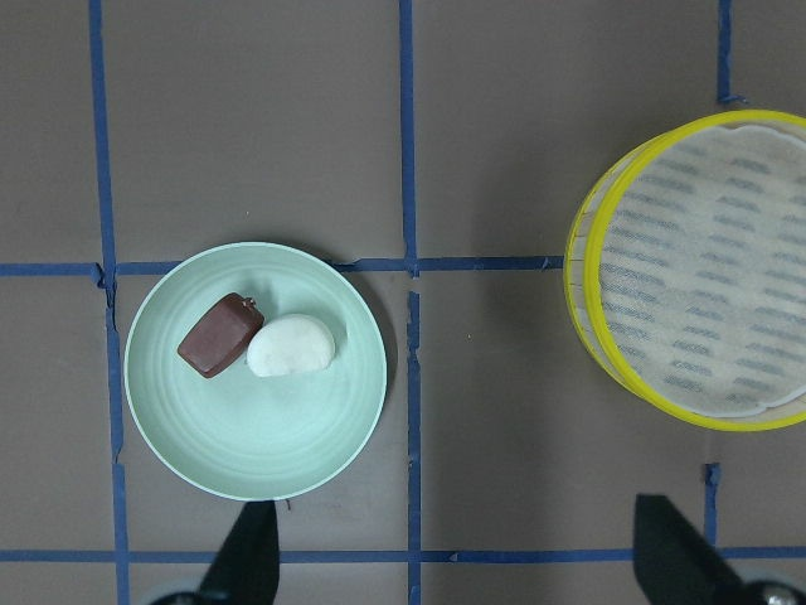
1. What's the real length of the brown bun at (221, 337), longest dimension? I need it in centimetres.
I'd guess 6.4 cm.
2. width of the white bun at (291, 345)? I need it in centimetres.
Just about 4.4 cm.
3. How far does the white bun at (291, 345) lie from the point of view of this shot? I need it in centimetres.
The camera is 43.2 cm from the white bun at (291, 345).
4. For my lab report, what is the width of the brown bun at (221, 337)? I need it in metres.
About 0.040 m.
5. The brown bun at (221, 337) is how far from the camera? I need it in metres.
0.429 m or so.
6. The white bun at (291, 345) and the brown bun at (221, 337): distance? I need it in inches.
Looks like 2.0 in.
